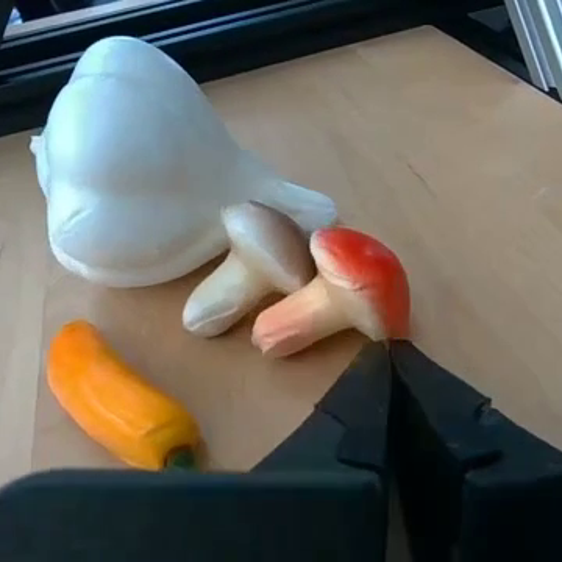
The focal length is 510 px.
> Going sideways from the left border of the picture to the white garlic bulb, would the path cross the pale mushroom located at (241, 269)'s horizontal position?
No.
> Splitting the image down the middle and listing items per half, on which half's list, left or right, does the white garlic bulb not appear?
Right.
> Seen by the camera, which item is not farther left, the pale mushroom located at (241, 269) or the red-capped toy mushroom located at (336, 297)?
The red-capped toy mushroom.
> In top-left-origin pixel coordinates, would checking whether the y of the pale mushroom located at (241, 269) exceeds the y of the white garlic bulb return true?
Yes.
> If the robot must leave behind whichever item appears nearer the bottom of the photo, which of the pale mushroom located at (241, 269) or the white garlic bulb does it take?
The white garlic bulb.
